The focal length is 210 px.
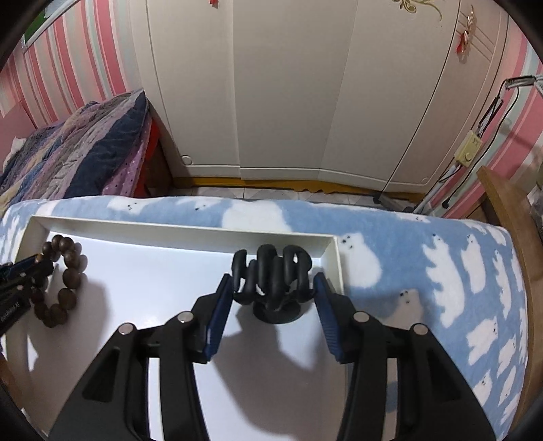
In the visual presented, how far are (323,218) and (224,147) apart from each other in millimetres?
859

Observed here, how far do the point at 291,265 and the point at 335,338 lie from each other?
0.154ft

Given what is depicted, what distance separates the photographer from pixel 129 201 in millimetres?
176

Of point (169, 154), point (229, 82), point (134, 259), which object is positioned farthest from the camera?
point (169, 154)

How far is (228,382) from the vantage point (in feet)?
0.345

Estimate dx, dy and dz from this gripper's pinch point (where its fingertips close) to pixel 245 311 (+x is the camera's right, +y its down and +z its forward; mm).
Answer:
(-19, 24, 3)

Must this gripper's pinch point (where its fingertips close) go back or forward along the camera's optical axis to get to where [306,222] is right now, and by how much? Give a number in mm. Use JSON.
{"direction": "forward", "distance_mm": 45}

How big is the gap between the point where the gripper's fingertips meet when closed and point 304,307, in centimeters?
3.2

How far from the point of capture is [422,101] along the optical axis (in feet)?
1.957

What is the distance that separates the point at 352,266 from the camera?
0.154 metres

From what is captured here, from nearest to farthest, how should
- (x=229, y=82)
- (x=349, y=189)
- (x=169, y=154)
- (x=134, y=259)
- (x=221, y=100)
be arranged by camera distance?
(x=134, y=259)
(x=229, y=82)
(x=221, y=100)
(x=169, y=154)
(x=349, y=189)

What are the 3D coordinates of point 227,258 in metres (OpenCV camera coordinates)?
(-0.033, 0.027, 0.150)

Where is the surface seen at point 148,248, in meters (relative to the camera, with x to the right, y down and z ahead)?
(-0.101, 0.021, 0.149)

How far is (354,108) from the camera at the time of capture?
710mm

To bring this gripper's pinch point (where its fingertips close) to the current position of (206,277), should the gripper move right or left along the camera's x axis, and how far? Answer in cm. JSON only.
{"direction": "left", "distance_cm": 4.9}

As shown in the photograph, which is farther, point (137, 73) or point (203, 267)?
point (137, 73)

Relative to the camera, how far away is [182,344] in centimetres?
5.9

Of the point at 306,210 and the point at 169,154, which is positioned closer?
the point at 306,210

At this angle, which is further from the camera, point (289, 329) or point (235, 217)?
point (235, 217)

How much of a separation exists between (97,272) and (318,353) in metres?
0.190

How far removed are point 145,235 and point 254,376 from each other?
126mm

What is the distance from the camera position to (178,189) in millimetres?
1130

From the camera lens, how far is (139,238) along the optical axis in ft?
0.461

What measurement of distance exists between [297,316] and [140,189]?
819mm

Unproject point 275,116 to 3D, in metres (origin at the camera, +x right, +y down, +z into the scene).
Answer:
(0.011, -0.433, 0.780)

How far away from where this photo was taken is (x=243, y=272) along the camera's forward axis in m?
0.108

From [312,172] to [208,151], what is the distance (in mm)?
528
